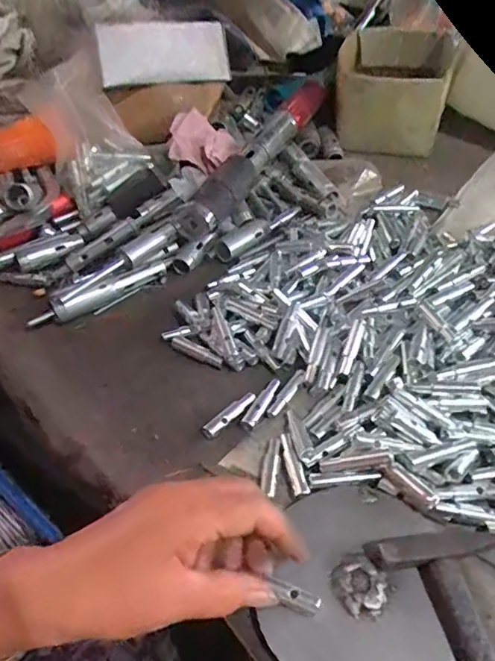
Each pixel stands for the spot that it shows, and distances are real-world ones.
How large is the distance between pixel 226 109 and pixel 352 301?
35.7 centimetres

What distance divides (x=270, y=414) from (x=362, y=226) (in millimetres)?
241

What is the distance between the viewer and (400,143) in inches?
26.24

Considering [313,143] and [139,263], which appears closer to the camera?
[139,263]

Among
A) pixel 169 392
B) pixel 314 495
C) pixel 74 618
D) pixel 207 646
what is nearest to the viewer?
pixel 74 618

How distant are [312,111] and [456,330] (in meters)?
0.354

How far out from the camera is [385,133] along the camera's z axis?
0.657 metres

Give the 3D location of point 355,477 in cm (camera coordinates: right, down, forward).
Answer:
(7.6, 10.4, 37.2)

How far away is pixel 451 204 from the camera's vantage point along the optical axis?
0.601 meters

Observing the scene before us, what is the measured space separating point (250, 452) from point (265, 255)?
0.223 meters

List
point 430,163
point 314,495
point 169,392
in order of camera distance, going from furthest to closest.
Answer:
1. point 430,163
2. point 169,392
3. point 314,495

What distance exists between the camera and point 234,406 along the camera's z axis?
1.372 ft

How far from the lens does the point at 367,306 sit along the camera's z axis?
48.8cm

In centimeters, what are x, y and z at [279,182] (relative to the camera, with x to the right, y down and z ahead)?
(3.8, -17.2, 61.0)

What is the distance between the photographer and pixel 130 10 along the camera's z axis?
590 millimetres

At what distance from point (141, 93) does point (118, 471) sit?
411mm

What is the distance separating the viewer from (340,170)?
62.0 centimetres

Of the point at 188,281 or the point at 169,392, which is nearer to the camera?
the point at 169,392

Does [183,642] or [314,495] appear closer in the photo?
[314,495]

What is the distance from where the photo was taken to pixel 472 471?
14.59 inches

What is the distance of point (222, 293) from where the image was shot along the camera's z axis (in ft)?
1.652

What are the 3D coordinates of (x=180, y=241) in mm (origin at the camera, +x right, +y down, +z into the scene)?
(-70, -92, 545)

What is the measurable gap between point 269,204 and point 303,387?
240 millimetres
